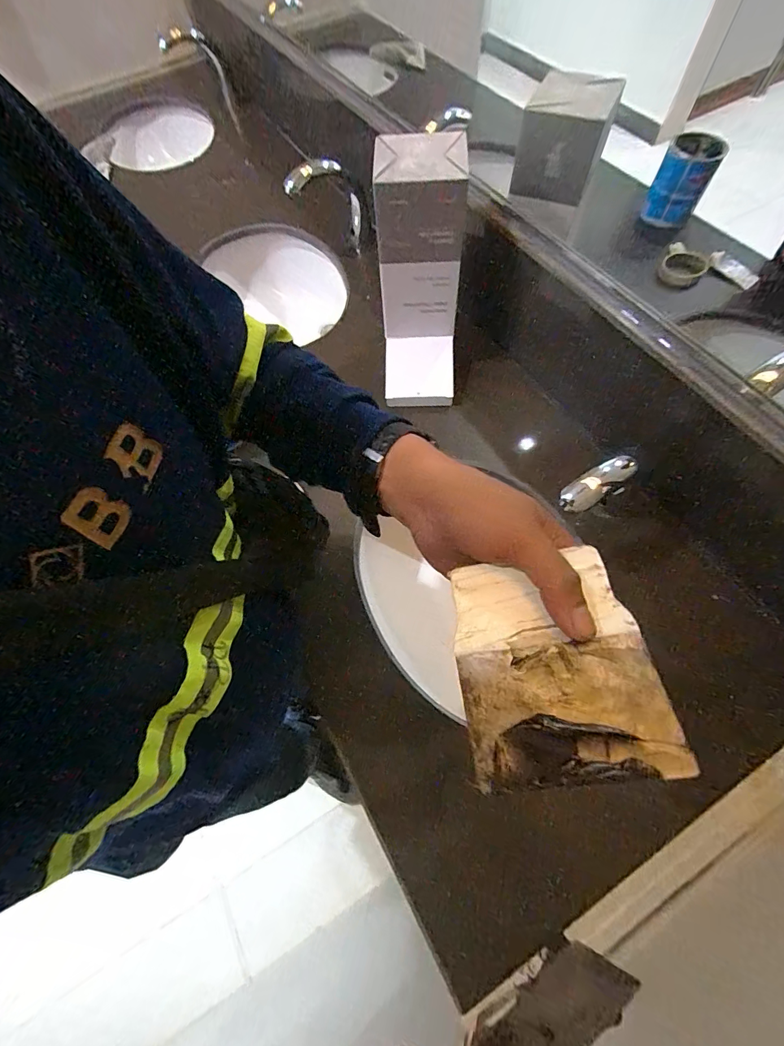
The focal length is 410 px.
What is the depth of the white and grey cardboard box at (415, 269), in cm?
69.4
